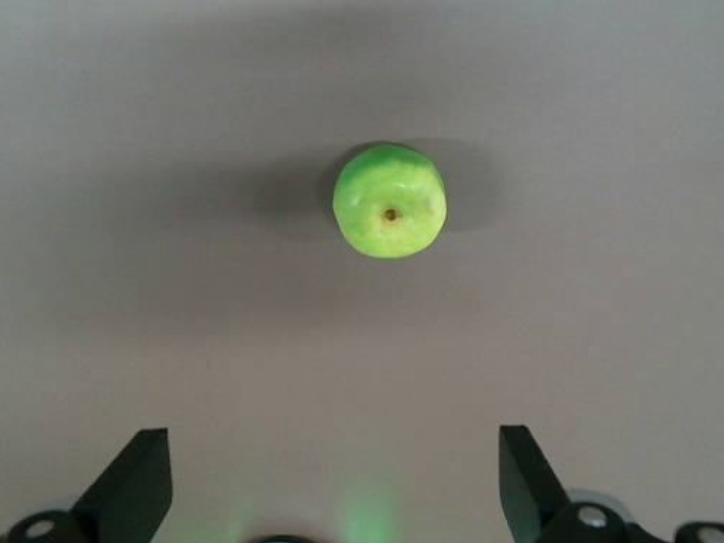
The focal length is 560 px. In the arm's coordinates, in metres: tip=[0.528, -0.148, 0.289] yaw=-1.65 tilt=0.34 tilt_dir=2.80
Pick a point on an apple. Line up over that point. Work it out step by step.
Apple: at (392, 200)
Where the gripper would land: (383, 169)
Offset right in the image ≈ 0.007 m
Offset up in the image ≈ -0.020 m
Image right, in the arm's axes = (cos(yaw), sin(yaw)) = (cos(-1.65), sin(-1.65)) = (-0.079, -0.997)
Image up, in the arm's axes = (-sin(yaw), cos(yaw)) = (0.997, -0.079)
Move = offset right × image right + offset up × image up = 0.007 × (-0.079, -0.997) + (-0.020) × (0.997, -0.079) = (-0.020, -0.005) m
New position = tip + move = (0.528, -0.148) + (-0.020, -0.005) = (0.508, -0.153) m
Distance to move = √((-0.020)² + (-0.005)²) = 0.021 m
Lined up before the move (within 0.02 m)? 0.021 ≥ 0.02, so no
